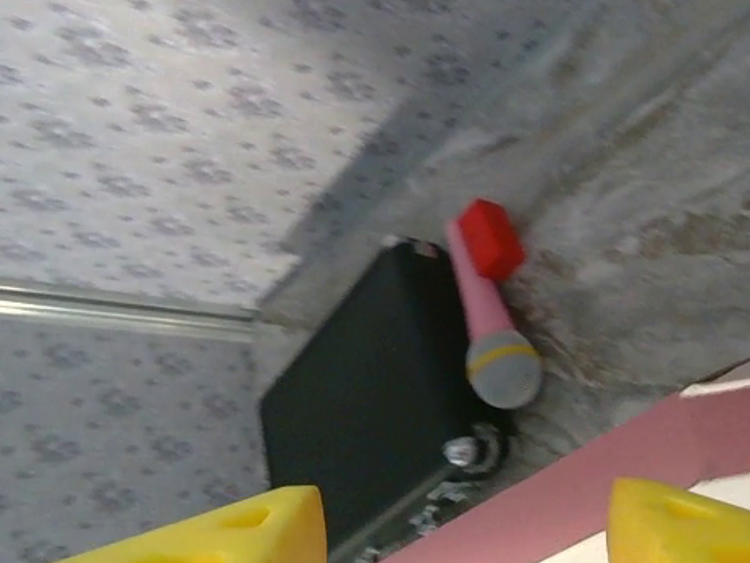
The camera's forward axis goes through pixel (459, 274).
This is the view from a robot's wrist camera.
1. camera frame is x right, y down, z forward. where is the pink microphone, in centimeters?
(2.9, 6.1, 44.0)
